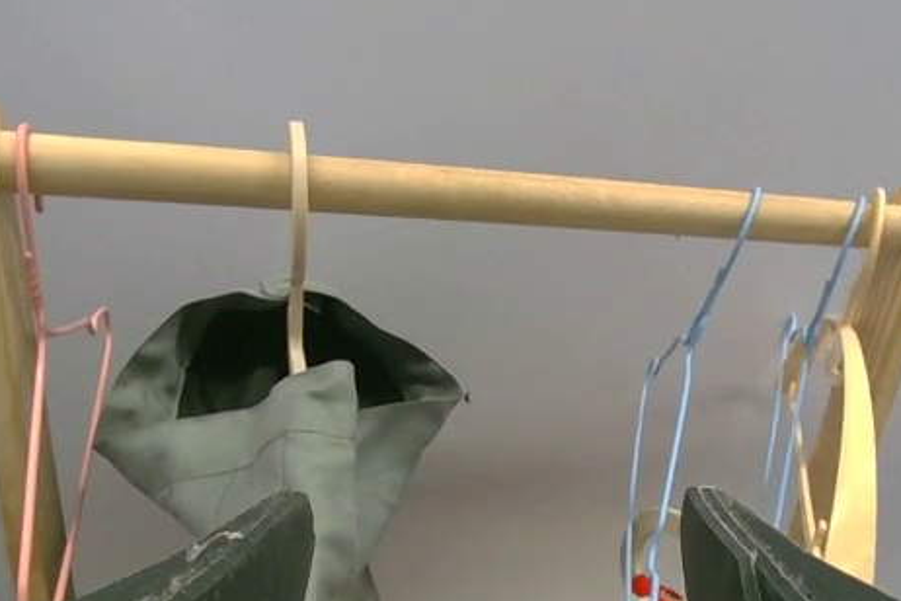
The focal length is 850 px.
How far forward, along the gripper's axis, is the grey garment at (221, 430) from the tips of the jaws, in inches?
around 7.1 inches
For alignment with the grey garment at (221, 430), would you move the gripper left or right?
left
